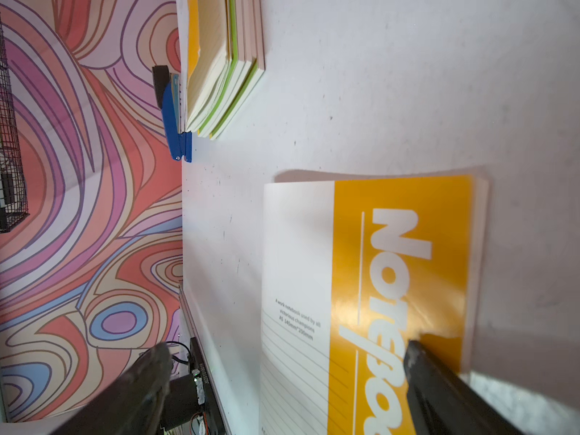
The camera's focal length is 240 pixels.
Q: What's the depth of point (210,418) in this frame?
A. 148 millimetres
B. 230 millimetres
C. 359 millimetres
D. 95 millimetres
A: C
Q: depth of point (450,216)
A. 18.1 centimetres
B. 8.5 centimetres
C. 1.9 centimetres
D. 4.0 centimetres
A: B
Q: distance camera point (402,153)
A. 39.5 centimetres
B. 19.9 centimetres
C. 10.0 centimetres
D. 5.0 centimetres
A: C
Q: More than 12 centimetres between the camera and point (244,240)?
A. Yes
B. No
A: A
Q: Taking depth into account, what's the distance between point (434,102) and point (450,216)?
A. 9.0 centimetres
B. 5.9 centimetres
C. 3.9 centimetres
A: C
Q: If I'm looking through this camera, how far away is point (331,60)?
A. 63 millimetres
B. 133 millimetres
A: B
